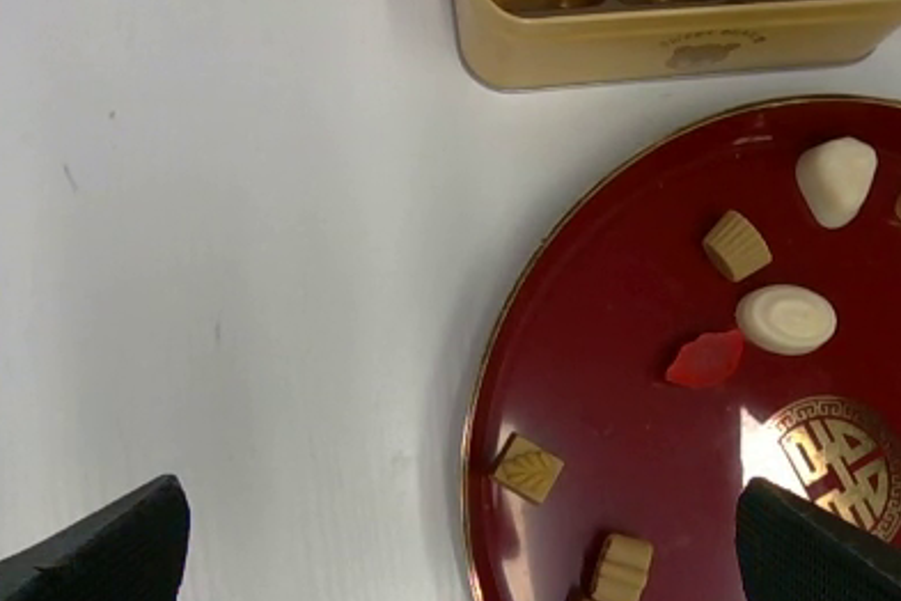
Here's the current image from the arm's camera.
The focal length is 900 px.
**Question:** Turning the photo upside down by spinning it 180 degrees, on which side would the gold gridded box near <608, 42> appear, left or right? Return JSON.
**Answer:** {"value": "left"}

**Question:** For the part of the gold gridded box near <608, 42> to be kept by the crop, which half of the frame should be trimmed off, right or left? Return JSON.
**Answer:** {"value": "left"}

